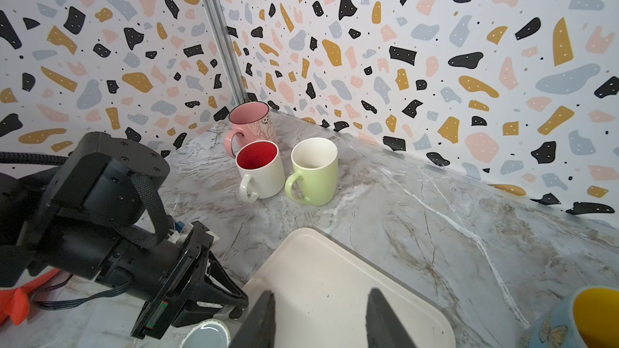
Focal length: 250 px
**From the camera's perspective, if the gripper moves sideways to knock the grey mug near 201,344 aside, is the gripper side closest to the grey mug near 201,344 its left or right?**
Left

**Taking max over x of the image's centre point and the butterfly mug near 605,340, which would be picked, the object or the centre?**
The object

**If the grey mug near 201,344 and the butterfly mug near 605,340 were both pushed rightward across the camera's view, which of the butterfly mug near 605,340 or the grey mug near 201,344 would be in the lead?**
The butterfly mug

